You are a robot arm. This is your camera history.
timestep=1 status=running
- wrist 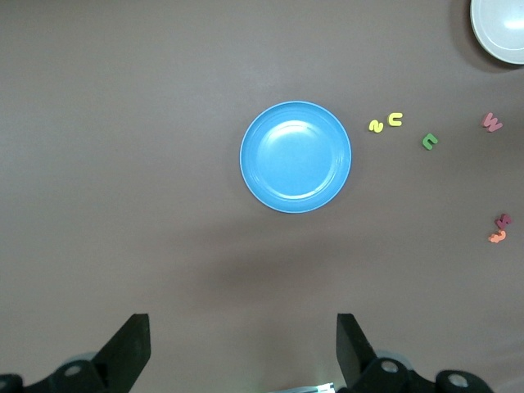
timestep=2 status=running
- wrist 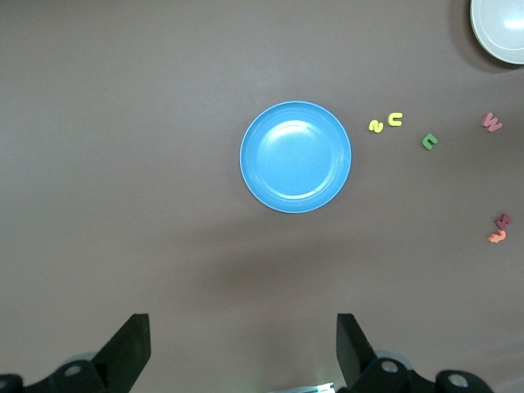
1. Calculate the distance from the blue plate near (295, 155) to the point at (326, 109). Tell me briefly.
Roughly 3.9 in.
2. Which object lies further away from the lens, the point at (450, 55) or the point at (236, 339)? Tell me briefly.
The farther one is the point at (236, 339).
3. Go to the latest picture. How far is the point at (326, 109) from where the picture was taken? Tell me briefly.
That's 22.6 in.
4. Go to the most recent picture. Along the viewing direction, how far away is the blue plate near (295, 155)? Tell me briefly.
The depth is 22.9 in.
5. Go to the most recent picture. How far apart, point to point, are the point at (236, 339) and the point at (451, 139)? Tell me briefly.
roughly 22.5 in
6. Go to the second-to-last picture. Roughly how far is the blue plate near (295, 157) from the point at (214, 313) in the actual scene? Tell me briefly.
I get 13.9 in.
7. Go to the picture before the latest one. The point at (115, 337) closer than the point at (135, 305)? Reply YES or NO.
YES
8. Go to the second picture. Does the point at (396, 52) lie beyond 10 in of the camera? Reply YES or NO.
YES
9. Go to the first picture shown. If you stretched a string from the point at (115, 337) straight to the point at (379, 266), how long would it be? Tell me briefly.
~23.0 in
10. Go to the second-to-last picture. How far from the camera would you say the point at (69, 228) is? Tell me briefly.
Roughly 23.8 in from the viewpoint.
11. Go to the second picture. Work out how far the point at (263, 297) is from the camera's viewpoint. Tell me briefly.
Its depth is about 25.0 in.
